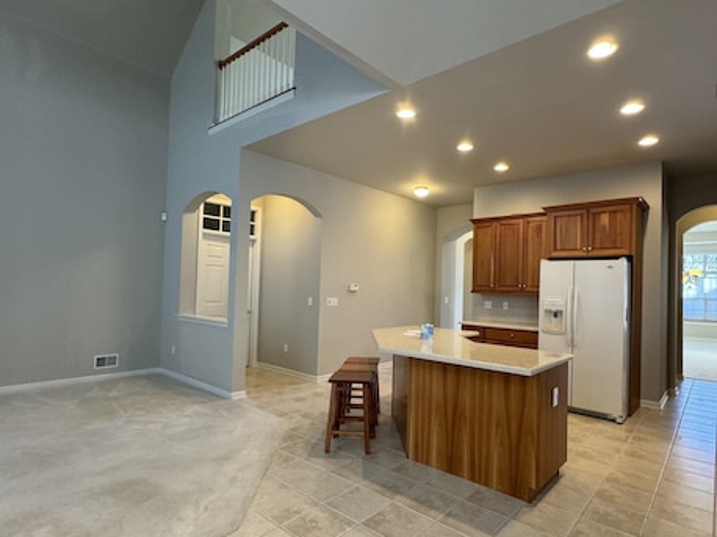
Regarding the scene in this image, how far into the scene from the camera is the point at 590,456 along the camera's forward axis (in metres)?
3.16

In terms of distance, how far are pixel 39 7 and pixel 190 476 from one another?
5824 mm

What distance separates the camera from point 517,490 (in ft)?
8.27

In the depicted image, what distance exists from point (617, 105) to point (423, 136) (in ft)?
5.76

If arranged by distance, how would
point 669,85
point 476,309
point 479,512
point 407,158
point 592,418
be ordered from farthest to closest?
1. point 476,309
2. point 407,158
3. point 592,418
4. point 669,85
5. point 479,512

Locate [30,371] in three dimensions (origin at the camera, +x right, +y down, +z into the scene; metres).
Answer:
(-3.92, 1.26, 5.27)

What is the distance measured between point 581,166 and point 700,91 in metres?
1.83

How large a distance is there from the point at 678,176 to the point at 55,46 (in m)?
8.09

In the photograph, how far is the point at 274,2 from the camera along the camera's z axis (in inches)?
98.5

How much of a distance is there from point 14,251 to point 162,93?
2.92m

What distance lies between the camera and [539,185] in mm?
5343

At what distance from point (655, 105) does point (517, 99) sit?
3.71 feet

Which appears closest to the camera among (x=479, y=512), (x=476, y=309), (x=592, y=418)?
(x=479, y=512)

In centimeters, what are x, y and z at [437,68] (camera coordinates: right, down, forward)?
(58, -143, 295)

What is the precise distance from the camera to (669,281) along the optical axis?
17.4 feet

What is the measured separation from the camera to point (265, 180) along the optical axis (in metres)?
5.18

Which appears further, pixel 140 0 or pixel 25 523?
pixel 140 0

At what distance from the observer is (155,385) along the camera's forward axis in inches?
215

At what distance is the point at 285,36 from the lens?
4.92m

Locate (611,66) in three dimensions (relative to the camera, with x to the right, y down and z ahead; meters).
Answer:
(1.73, -1.37, 2.70)

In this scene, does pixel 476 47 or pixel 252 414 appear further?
pixel 252 414

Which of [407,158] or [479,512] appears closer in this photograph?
[479,512]

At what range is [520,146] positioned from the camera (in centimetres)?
426
